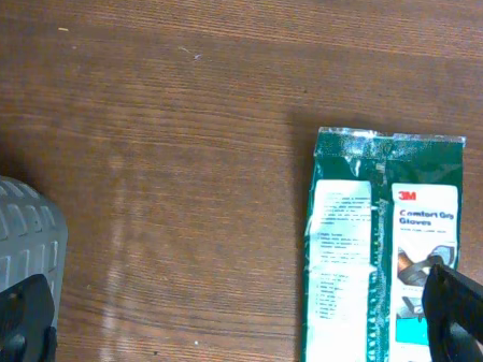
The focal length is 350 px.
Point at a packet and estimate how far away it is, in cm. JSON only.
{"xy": [383, 223], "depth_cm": 29.6}
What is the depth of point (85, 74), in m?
0.322
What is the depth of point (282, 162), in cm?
31.5
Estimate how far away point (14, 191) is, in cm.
23.3
